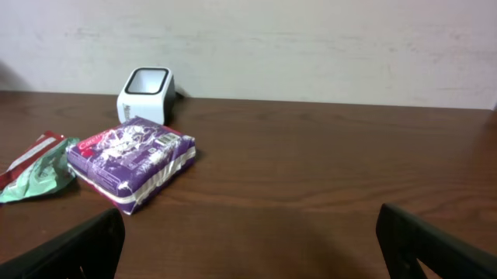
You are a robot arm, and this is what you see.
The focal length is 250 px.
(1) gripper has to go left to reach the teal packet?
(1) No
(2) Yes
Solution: 2
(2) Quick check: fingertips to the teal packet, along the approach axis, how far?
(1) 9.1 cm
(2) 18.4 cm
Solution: 2
